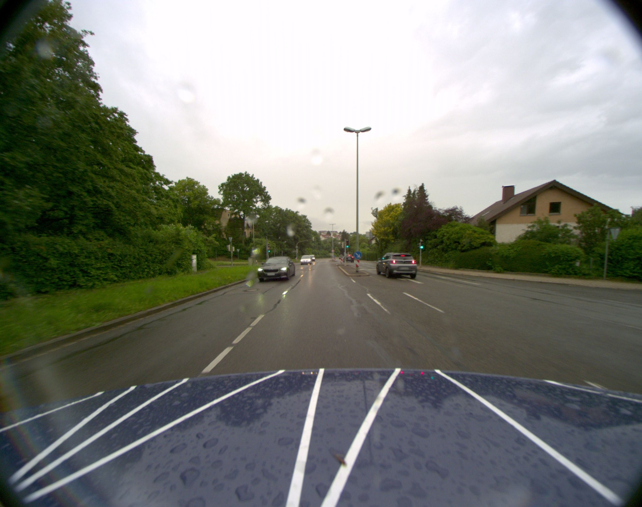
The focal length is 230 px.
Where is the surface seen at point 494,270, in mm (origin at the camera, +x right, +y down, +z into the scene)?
(12885, 1083, 16914)

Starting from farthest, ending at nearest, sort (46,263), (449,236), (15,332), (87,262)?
1. (449,236)
2. (87,262)
3. (46,263)
4. (15,332)

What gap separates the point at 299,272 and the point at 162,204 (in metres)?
16.5

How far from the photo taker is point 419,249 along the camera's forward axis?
28.1 m

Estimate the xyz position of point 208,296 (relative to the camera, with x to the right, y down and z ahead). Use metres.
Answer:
(-4.76, 1.69, 9.46)

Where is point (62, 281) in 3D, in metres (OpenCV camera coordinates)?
(-9.90, 0.95, 8.58)

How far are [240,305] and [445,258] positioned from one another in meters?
20.4

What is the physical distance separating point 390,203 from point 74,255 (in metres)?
40.0

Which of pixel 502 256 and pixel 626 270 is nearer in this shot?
pixel 626 270

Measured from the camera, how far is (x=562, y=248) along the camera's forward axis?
1399cm

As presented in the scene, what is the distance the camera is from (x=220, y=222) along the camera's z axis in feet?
208

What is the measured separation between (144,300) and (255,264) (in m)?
12.5

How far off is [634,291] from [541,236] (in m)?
6.31

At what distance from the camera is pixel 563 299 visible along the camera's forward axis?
28.0ft

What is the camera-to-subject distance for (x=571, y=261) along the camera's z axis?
13.5 meters

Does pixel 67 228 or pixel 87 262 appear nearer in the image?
pixel 87 262

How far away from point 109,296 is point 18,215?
2.91 m

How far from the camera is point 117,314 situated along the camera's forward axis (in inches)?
224

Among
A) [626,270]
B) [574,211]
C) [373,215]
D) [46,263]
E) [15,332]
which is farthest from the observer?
[373,215]

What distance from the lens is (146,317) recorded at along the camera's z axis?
6169mm

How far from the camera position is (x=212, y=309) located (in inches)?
285

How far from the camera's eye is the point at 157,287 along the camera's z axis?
819 cm

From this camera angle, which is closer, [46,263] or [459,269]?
[46,263]
